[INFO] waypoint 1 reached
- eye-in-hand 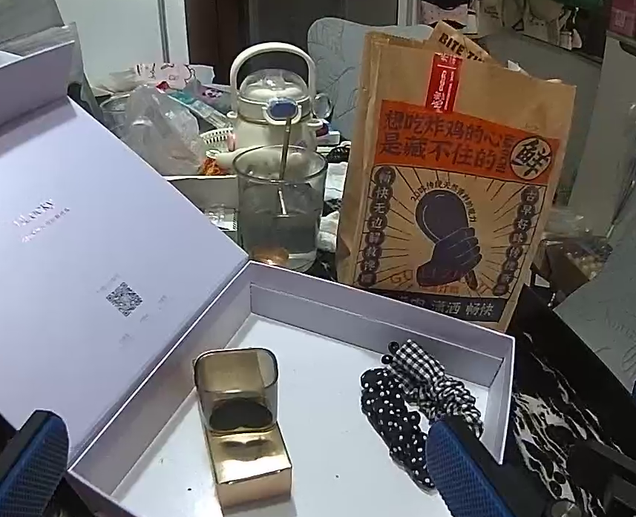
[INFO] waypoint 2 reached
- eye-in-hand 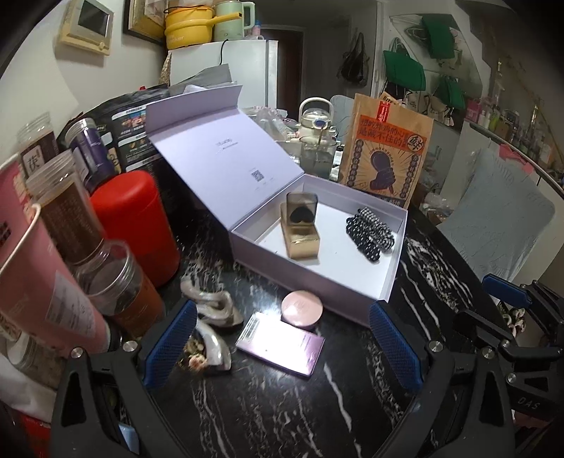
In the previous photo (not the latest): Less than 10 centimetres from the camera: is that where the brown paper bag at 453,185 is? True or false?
False.
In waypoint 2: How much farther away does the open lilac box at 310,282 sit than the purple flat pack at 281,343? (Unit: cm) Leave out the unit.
4.0
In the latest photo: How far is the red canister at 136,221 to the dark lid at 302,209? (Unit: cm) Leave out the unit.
21.9
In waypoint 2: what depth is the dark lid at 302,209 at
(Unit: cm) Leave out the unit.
30.4
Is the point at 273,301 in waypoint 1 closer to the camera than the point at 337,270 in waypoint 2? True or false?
False.
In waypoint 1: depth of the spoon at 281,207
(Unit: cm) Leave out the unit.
44.7
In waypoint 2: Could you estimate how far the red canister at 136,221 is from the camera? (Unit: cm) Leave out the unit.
21.0
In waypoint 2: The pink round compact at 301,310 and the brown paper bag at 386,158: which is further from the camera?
brown paper bag
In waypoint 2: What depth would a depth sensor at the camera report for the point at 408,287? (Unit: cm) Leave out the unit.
29.4
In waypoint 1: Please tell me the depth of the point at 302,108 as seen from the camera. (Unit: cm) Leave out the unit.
47.0
